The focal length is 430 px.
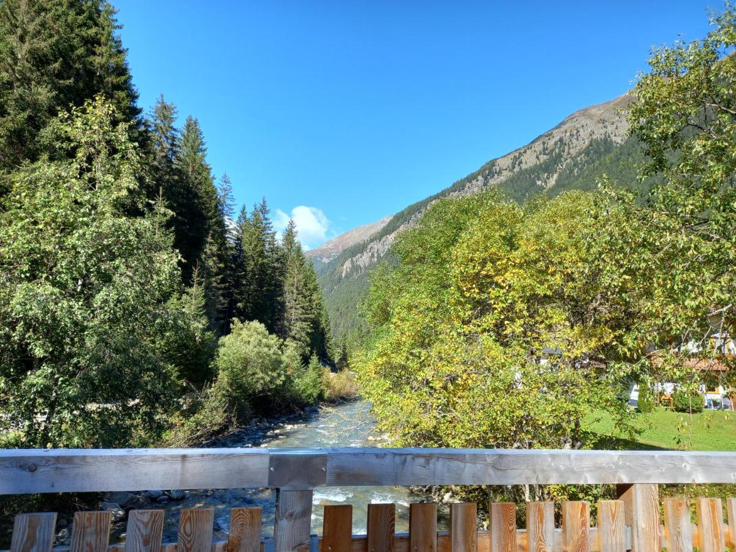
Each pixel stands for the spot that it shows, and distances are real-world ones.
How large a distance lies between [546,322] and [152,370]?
817 cm

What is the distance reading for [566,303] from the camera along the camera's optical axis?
403 inches

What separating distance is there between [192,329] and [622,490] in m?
9.52

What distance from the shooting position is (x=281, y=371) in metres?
25.5

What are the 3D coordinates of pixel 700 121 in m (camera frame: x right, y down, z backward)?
(5.77, -2.69, -7.53)

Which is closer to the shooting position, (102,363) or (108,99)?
(102,363)

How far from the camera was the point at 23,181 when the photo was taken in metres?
8.36

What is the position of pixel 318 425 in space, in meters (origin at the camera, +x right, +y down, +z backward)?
(-2.64, 7.92, -22.91)

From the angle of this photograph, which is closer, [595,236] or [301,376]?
[595,236]

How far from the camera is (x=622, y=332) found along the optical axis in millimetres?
8867

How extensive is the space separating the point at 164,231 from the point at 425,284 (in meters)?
9.70

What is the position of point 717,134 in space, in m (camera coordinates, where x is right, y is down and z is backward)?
(5.72, -2.33, -7.11)

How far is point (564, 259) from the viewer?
9.92m

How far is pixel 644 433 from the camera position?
663 inches

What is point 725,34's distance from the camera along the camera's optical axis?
22.2 feet

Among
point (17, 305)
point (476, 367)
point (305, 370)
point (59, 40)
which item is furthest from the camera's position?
point (305, 370)

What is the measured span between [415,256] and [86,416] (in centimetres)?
1971

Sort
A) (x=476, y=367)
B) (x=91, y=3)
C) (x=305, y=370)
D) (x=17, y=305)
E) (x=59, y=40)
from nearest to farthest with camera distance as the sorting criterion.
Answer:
(x=17, y=305) → (x=476, y=367) → (x=59, y=40) → (x=91, y=3) → (x=305, y=370)

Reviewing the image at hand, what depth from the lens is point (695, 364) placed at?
7.57 meters

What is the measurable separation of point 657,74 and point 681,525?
817cm

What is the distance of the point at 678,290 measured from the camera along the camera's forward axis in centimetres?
650

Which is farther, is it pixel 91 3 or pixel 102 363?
pixel 91 3

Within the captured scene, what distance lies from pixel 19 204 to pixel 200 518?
9.47 meters
